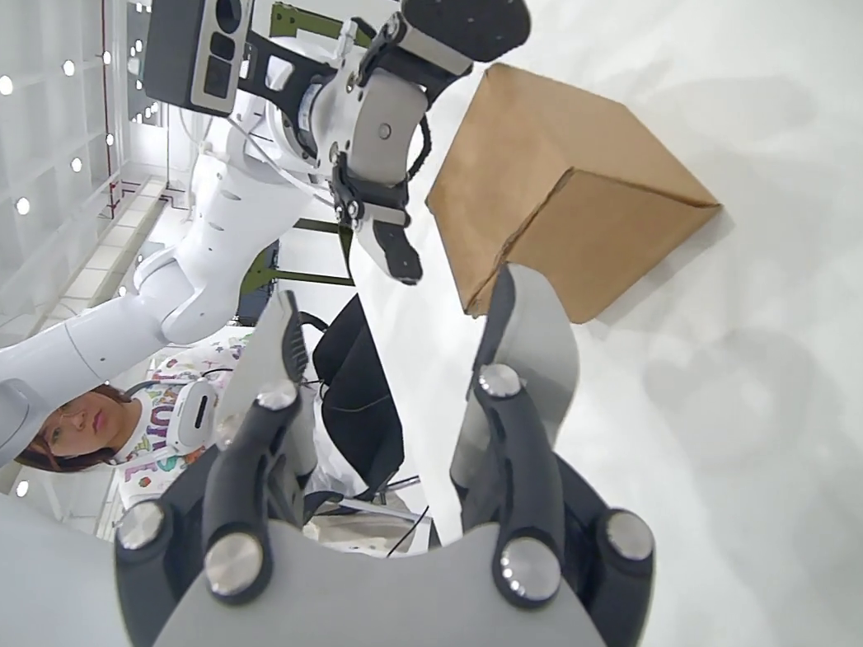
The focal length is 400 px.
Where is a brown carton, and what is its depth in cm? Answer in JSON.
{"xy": [551, 178], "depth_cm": 13.2}
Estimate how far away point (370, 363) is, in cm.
77.0
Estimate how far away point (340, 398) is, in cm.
80.5
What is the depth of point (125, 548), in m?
0.06
